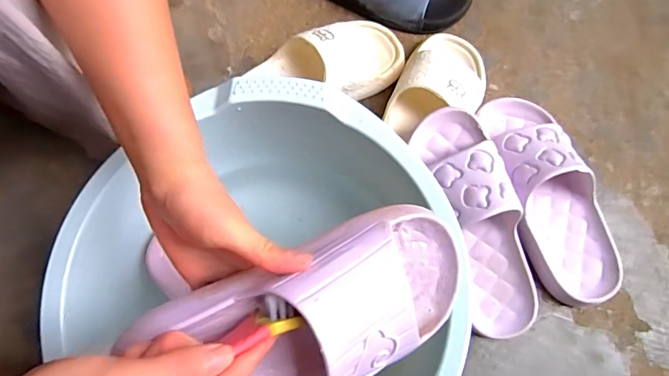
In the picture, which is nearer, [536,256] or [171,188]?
[171,188]

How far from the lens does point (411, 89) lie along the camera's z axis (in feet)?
1.65

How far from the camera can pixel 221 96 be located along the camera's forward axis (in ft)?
1.34

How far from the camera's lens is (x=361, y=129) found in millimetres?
405

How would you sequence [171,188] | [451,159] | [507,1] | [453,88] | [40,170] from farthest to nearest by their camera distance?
[507,1], [40,170], [453,88], [451,159], [171,188]

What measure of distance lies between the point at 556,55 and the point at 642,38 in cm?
11.9

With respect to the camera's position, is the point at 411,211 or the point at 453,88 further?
the point at 453,88

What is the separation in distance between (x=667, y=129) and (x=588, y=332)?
28.0cm

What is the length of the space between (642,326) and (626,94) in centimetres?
28.9

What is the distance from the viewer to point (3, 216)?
542 millimetres

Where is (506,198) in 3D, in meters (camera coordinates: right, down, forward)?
(0.167, 0.010, 0.427)

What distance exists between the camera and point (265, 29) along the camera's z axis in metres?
0.60

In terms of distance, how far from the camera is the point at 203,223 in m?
0.28

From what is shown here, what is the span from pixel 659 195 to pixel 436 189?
13.26 inches

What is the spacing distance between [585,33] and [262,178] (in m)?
0.48

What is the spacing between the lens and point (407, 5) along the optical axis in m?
0.56

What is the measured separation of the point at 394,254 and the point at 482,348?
27.4cm

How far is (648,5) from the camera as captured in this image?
0.60 meters

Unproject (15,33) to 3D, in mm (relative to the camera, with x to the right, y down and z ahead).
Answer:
(-191, -92, 262)

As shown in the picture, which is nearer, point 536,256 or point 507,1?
point 536,256

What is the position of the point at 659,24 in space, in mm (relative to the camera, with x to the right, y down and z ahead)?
(442, -222, 597)

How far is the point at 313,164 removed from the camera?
0.48 metres

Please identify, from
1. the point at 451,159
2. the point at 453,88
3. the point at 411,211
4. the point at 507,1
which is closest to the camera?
the point at 411,211
